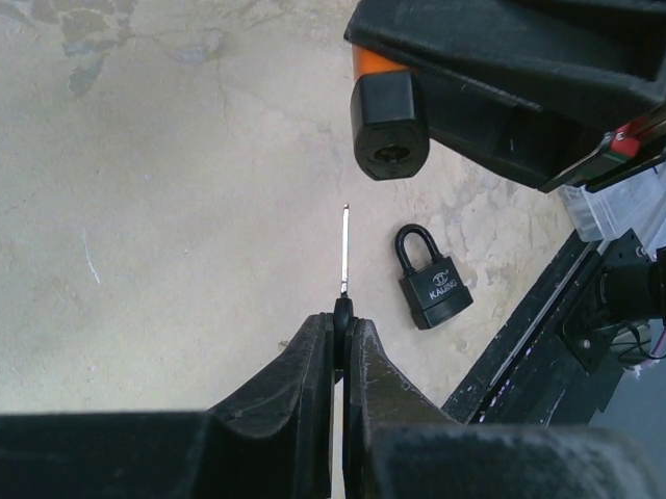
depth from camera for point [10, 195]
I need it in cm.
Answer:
28.7 cm
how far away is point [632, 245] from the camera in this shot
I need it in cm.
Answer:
53.7 cm
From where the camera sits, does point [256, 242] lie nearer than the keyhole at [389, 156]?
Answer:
no
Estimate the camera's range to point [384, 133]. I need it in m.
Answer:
0.132 m
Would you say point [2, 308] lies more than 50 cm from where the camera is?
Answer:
no
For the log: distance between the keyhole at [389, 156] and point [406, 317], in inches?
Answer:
10.4 in
